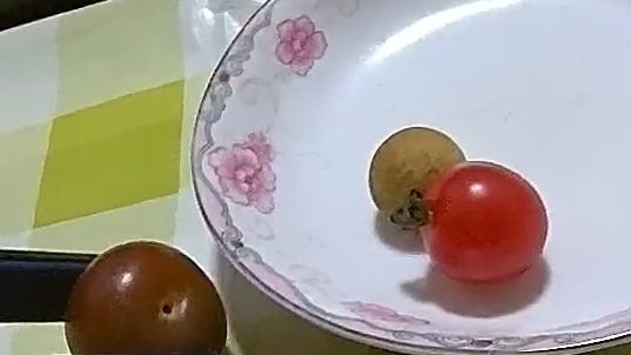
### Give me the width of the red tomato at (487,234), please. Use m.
0.028

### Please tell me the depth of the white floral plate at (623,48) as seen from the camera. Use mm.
258

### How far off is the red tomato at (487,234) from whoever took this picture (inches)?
8.0

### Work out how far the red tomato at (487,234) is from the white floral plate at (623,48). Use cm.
9.6

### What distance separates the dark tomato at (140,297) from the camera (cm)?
19.8

